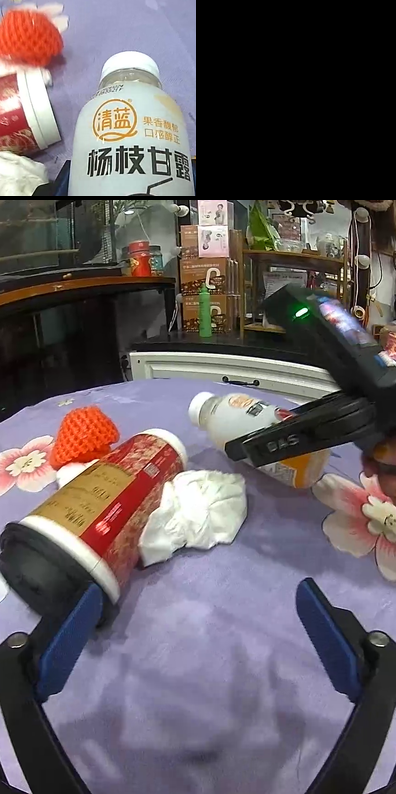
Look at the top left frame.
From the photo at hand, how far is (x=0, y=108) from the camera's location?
14.0cm

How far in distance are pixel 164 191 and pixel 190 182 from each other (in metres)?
0.017

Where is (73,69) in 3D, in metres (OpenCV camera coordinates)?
(-0.028, -0.031, 0.247)

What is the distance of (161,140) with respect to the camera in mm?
89

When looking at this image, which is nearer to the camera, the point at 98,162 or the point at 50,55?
the point at 98,162

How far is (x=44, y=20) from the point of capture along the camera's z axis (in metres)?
0.208

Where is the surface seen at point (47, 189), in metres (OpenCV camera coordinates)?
(-0.023, 0.039, 0.090)

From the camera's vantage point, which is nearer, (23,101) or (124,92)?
(124,92)

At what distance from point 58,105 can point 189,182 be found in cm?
15.5

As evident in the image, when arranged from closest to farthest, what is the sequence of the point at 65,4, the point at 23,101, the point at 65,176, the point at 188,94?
the point at 65,176 < the point at 23,101 < the point at 188,94 < the point at 65,4

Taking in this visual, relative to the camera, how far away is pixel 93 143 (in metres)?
0.094

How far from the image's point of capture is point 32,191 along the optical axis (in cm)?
12.0

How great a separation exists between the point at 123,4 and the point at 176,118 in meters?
0.290

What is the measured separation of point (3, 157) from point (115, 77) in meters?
0.089

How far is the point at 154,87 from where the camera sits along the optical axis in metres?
0.111

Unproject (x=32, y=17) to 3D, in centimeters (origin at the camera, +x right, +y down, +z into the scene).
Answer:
(-6.4, -7.6, 19.7)

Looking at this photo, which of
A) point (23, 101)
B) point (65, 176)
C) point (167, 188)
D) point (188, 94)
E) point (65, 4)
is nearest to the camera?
point (167, 188)

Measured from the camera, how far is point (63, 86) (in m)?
0.233

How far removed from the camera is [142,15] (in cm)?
31.3

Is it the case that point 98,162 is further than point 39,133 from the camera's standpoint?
No

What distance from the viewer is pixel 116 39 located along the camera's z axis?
278 mm

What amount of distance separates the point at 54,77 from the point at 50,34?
0.166 feet

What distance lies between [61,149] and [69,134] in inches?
0.63
